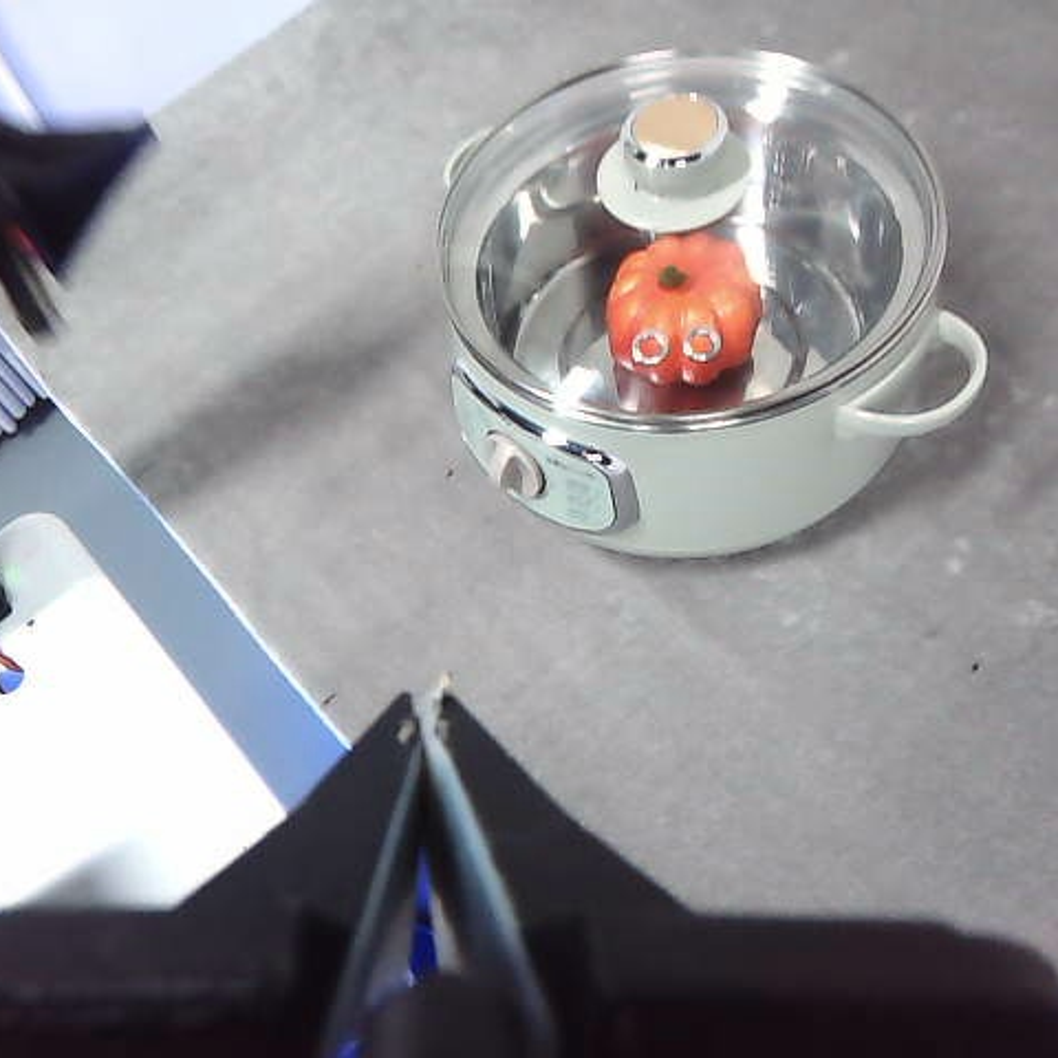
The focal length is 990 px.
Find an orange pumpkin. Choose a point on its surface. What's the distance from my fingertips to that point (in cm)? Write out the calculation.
Where the fingertips would meet: pixel (424, 717), depth ~ 13.4 cm
Orange pumpkin: pixel (684, 296), depth ~ 50.6 cm
Forward = object depth - fingertip depth = 50.6 - 13.4 = 37.2 cm
Right of the fingertips ~ 13.2 cm
Down from the fingertips ~ -14.3 cm
Total distance = sqrt(forward**2 + right**2 + down**2) = sqrt(37.2**2 + 13.2**2 + (-14.3)**2) = 42.0 cm
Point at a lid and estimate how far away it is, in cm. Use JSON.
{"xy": [812, 270], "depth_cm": 56.3}
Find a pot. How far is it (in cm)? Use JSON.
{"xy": [792, 166], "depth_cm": 52.9}
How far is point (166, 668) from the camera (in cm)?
58.5
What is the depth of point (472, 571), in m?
0.577
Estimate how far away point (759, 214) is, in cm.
56.4
